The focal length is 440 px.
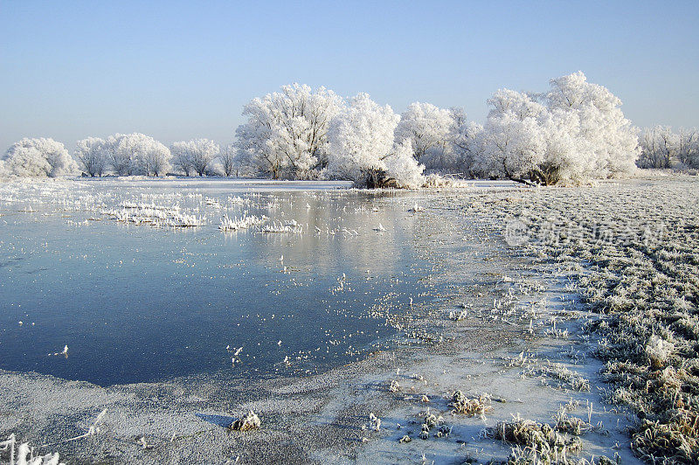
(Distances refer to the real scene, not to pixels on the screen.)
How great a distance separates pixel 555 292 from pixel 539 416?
17.5 feet

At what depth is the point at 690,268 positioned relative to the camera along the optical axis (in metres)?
10.5

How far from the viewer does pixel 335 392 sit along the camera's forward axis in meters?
5.31

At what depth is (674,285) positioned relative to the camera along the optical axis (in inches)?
362

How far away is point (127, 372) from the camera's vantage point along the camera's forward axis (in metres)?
5.82

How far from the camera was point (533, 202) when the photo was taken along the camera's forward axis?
29484 millimetres

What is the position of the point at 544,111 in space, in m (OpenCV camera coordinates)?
(25.84, -16.02, 58.62)

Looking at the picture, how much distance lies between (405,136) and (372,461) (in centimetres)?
7623

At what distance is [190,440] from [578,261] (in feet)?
36.5

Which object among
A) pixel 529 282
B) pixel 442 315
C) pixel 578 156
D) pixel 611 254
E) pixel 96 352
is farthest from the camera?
pixel 578 156

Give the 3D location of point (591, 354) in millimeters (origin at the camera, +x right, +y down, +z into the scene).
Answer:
(3436, 1727, 6277)

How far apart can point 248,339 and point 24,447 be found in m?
3.20

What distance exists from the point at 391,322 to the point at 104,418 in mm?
4510

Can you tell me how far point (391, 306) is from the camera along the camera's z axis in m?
8.55

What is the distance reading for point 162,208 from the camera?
2548 cm

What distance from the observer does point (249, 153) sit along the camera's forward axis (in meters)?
68.8

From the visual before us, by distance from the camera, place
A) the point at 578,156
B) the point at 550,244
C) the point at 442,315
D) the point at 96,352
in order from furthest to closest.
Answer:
the point at 578,156 > the point at 550,244 > the point at 442,315 > the point at 96,352

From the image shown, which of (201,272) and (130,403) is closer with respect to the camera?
(130,403)

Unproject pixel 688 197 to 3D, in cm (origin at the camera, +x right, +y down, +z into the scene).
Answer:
(2291, -233, 2997)

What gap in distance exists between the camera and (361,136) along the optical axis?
4562cm

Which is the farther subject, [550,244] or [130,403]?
[550,244]

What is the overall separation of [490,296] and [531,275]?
7.54 feet
